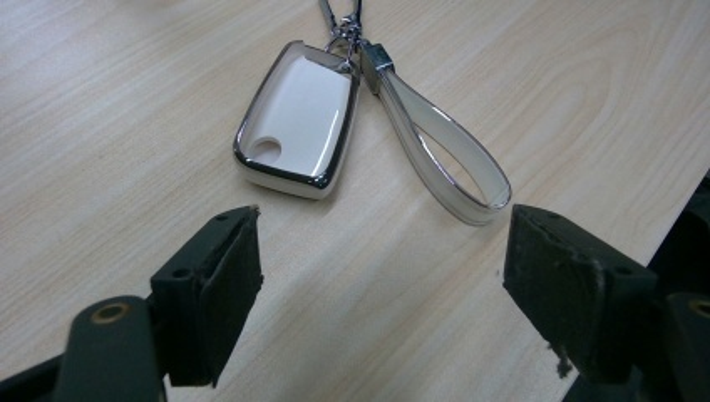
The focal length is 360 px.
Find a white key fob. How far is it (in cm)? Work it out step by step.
Pixel: (293, 129)
Endpoints: (252, 104), (347, 135)
Apparent size = √((347 − 252)² + (135 − 104)²) = 100 px
Real size ≈ 4.0 cm
Depth = focal length × real size / apparent size = 360 × 4.0 / 100 = 14.4 cm
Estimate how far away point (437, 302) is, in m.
0.130
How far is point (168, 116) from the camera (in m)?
0.158
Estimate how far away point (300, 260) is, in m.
0.134
